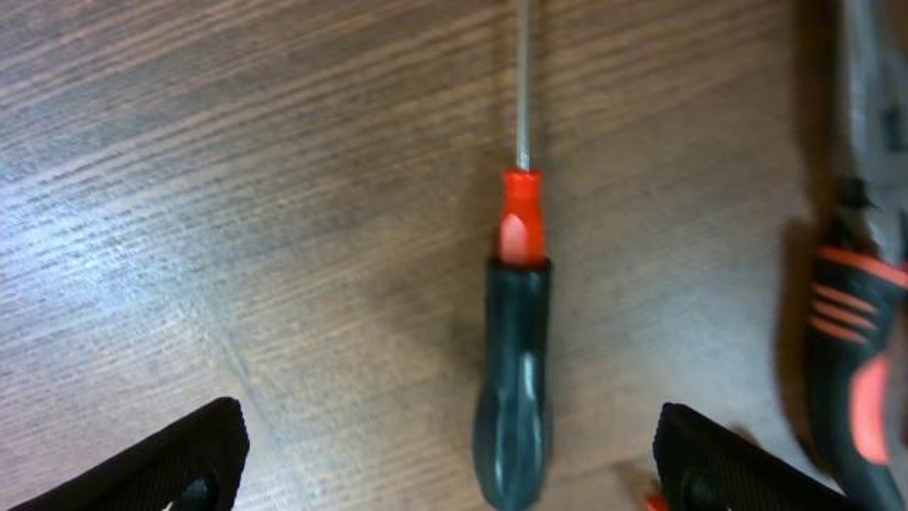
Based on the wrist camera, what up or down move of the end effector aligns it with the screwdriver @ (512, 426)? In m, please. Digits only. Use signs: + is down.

+0.025

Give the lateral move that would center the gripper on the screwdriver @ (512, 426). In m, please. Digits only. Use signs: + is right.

+0.017

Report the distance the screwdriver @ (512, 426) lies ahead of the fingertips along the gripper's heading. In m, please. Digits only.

0.024

